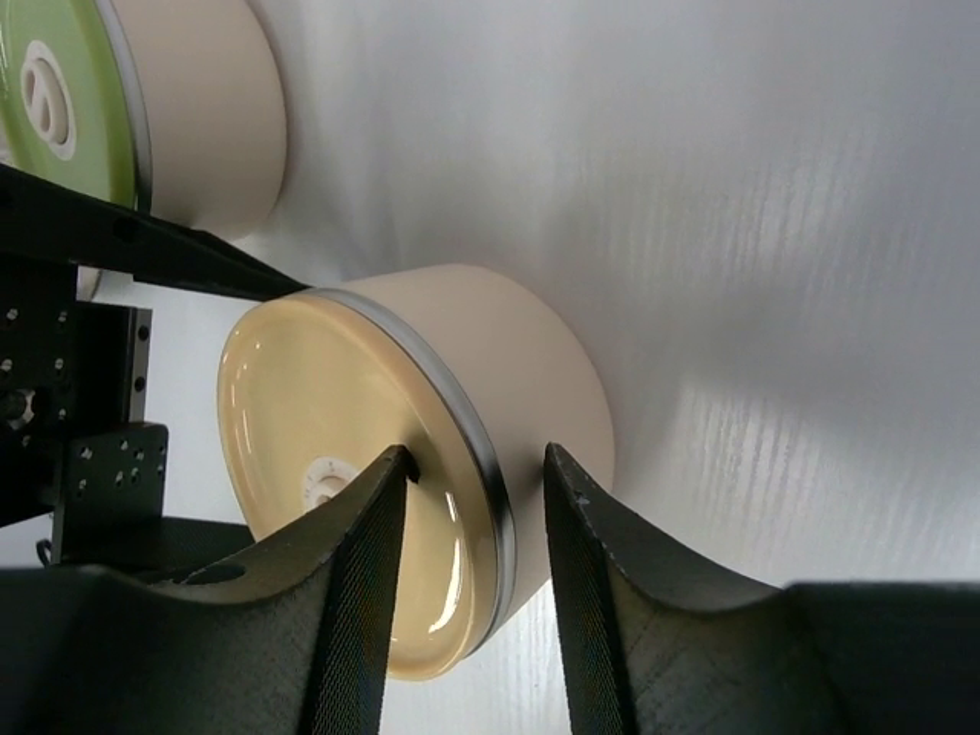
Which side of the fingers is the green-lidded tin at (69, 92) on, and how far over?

Left 15 cm.

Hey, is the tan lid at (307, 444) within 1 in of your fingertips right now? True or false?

False.

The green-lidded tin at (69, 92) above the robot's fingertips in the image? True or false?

True.

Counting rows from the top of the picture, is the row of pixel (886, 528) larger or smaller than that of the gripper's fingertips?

Larger.

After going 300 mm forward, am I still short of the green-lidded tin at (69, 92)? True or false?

False.

